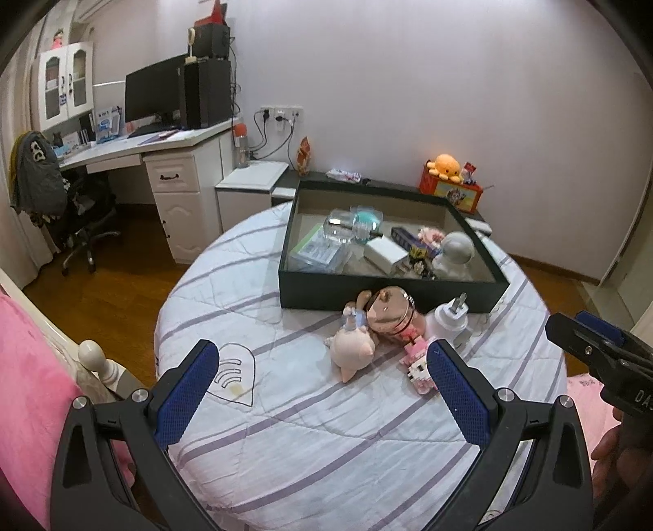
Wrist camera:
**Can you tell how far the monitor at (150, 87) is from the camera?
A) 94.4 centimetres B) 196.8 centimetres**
A)

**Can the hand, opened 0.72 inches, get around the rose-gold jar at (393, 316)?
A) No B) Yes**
A)

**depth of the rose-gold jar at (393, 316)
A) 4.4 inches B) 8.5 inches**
B)

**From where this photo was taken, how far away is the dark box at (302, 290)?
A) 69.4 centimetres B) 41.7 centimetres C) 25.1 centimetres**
C)

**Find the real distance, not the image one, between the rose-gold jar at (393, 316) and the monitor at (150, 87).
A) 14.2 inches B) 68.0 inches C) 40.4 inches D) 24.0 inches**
B)

